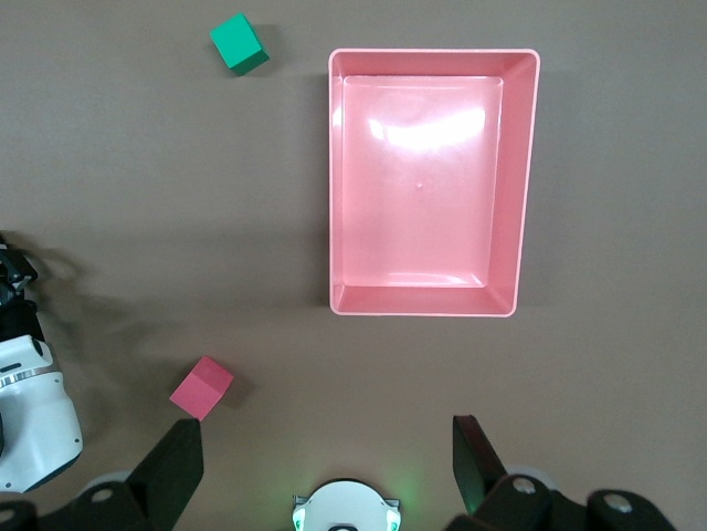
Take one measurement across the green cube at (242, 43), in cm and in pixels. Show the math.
True size: about 5.1 cm
Edge pixels: (221, 56), (256, 35)
Apparent size = sqrt((256 - 221)^2 + (56 - 35)^2) = 41 px
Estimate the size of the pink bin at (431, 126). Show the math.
True size: about 32.8 cm
Edge pixels: (433, 314), (434, 50)
Apparent size = sqrt((434 - 433)^2 + (314 - 50)^2) = 264 px
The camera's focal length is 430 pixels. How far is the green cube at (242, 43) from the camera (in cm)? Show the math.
Distance = focal length * true size / apparent size = 430 * 5.1 / 41 = 53.5 cm
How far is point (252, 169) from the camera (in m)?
0.618
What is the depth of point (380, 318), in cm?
66.9
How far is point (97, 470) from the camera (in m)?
0.757
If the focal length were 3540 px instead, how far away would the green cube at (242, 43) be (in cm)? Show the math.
Distance = focal length * true size / apparent size = 3540 * 5.1 / 41 = 440.3 cm
